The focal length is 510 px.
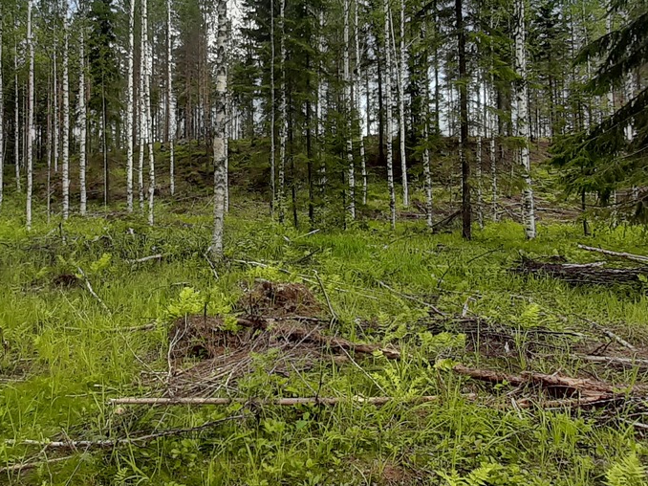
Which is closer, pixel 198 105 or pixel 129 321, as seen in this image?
pixel 129 321

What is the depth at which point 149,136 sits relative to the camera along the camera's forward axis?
15.7 meters

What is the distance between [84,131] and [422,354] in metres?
16.2

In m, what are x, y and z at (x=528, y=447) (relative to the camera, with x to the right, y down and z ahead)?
(1.03, 1.07, 3.46)

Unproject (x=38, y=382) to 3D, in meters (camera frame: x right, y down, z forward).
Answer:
(-2.14, 0.99, 3.55)

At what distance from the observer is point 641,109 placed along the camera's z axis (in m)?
8.28

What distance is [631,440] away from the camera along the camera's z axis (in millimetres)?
3486

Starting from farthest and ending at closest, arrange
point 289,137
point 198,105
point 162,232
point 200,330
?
point 198,105 > point 289,137 > point 162,232 > point 200,330

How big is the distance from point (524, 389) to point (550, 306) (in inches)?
115

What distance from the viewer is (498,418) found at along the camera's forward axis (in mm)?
3630

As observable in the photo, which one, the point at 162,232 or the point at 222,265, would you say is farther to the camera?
the point at 162,232

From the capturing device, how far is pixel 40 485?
2.68 m

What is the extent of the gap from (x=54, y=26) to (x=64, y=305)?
48.6 feet

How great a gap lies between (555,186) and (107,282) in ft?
22.6

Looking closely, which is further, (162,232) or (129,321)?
(162,232)

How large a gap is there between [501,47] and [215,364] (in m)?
11.4

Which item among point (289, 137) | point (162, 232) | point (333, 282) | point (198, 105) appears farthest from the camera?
point (198, 105)

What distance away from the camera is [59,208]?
67.4 feet

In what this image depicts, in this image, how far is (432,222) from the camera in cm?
1556

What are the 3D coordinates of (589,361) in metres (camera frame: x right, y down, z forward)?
(1.88, 0.80, 4.71)

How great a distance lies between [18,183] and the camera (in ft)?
66.2

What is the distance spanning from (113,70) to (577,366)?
2271 cm

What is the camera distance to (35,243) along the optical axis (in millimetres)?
8955
